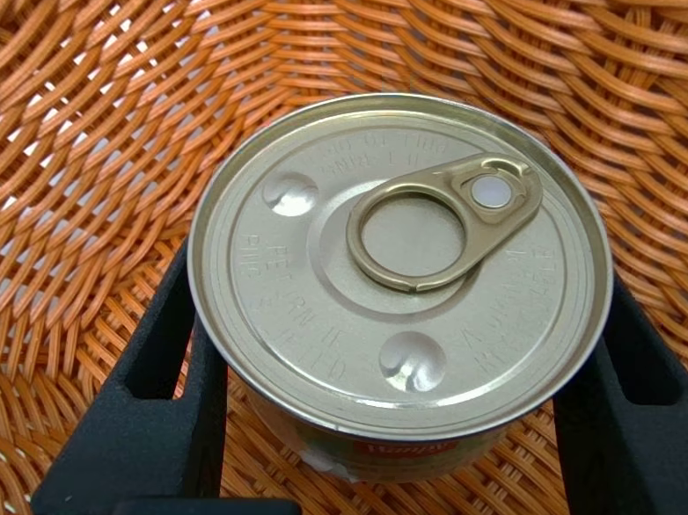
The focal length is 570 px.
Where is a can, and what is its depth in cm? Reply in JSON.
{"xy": [401, 250], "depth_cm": 9.1}
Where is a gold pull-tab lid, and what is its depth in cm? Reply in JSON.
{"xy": [484, 184], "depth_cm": 9.6}
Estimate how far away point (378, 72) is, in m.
0.174
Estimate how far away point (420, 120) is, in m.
0.106
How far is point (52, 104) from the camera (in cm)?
14.7
